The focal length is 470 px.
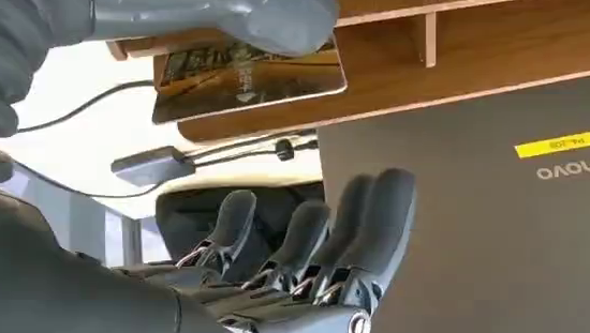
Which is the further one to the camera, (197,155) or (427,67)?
(197,155)

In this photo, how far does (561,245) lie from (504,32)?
17.2 centimetres

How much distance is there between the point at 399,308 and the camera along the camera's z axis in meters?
0.28

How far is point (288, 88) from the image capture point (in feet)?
0.45

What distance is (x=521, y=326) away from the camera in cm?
25.8

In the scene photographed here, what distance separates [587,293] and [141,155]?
419 millimetres

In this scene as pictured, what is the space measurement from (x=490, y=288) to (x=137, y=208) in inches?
19.06

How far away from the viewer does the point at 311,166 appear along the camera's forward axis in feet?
1.98

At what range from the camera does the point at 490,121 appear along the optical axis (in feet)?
1.20

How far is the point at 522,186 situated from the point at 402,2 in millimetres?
219

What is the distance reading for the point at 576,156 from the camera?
1.066 feet

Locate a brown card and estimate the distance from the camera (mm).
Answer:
[250,80], 142 mm

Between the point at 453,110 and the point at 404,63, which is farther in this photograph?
the point at 453,110

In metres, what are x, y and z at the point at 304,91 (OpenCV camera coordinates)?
(0.003, -0.021, 0.133)

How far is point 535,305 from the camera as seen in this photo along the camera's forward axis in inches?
10.40

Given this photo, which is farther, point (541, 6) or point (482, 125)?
point (482, 125)

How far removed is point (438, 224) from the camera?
31.8 cm

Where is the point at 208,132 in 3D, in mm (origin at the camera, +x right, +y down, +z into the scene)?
(-32, -13, 181)
